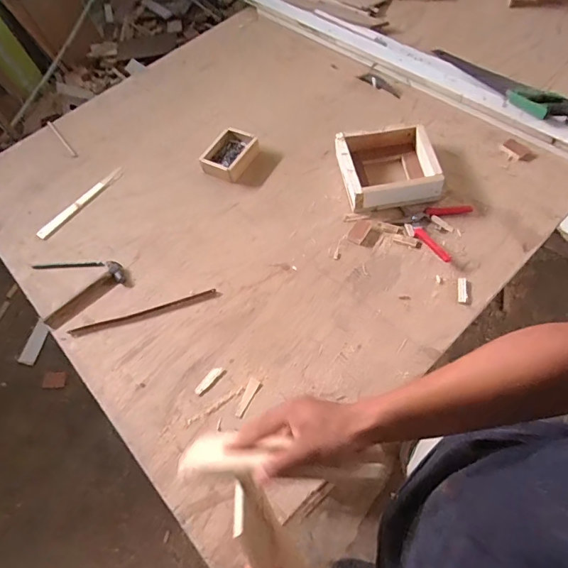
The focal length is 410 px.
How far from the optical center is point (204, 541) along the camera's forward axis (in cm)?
63.5

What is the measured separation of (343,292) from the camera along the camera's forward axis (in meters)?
0.821

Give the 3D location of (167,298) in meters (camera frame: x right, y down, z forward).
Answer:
(-0.243, 0.030, 0.865)

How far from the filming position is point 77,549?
4.307 ft

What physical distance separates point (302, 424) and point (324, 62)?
43.85 inches

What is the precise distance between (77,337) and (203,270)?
280 mm

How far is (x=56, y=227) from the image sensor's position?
3.253 ft

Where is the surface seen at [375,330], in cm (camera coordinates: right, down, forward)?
(17.1, 8.7, 77.4)

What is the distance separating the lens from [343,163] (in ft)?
3.090

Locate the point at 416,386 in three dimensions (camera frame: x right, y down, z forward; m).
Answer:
(0.141, 0.109, 0.441)

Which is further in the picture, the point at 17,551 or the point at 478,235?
the point at 17,551

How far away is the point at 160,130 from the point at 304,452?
100.9 centimetres

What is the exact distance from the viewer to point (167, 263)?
0.913 meters

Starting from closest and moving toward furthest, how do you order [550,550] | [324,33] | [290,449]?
[550,550] → [290,449] → [324,33]

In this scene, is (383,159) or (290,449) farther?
(383,159)

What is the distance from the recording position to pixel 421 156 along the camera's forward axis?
3.033ft

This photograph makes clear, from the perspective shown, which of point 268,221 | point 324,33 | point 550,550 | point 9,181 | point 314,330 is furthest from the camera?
point 324,33

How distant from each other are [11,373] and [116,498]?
2.201 ft

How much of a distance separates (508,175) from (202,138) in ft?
2.538

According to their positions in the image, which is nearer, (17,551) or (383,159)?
(383,159)

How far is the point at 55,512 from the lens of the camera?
53.73 inches

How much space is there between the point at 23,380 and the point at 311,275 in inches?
53.83

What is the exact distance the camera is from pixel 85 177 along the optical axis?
3.572 ft
